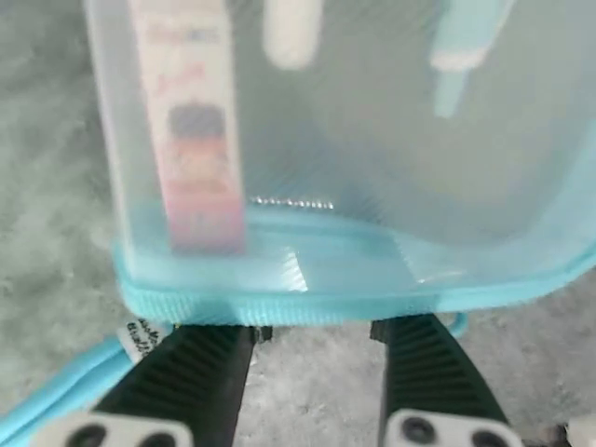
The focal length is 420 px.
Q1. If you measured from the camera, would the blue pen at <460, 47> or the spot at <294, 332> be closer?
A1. The blue pen at <460, 47>

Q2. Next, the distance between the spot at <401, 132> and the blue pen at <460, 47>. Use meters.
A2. Approximately 0.021 m

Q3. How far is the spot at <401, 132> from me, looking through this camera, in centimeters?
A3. Approximately 10.0 cm

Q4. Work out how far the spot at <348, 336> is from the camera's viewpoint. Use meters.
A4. Approximately 0.137 m

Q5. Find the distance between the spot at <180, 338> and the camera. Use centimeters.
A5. Approximately 11.6 cm

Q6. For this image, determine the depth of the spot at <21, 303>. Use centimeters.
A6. Approximately 11.3 cm

